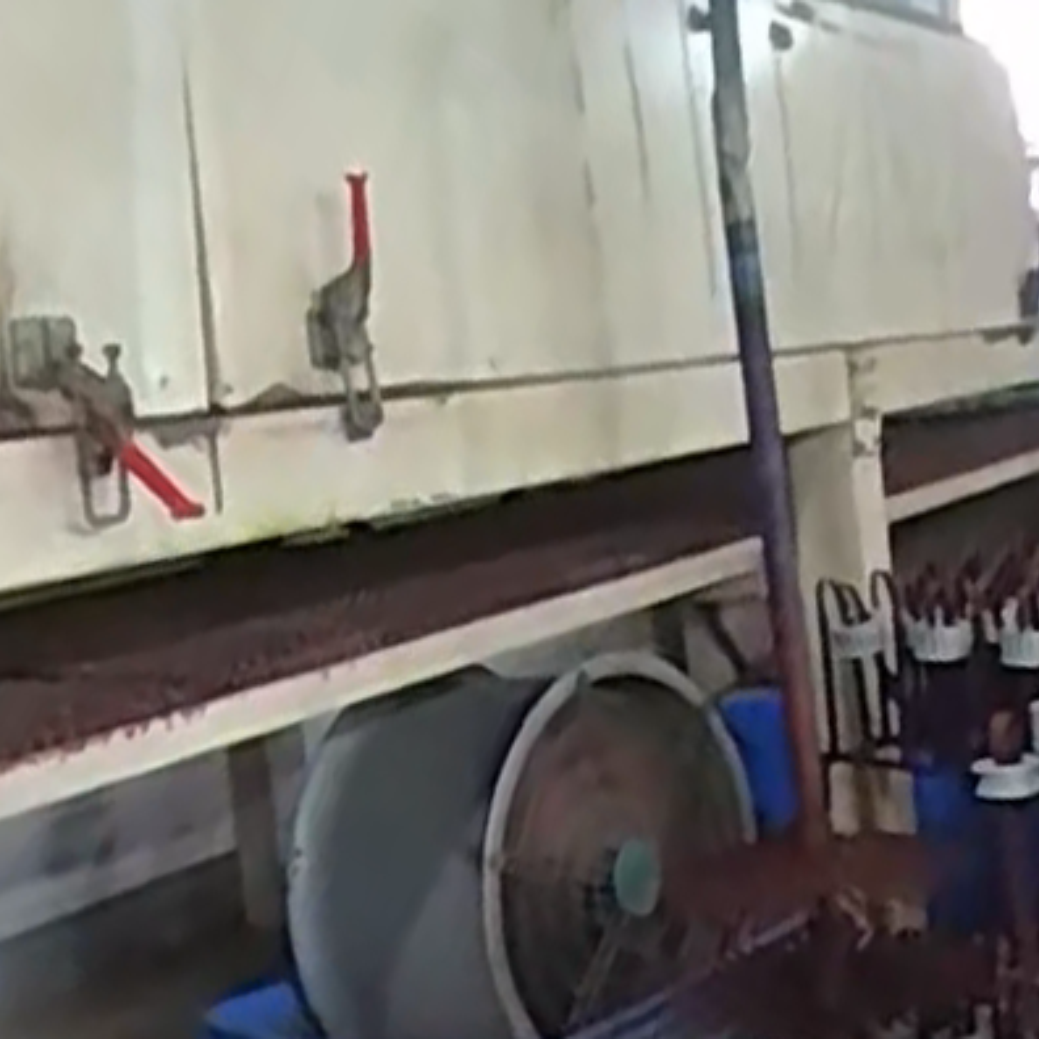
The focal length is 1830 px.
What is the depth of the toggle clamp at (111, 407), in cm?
98.0
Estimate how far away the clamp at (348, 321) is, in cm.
118.9
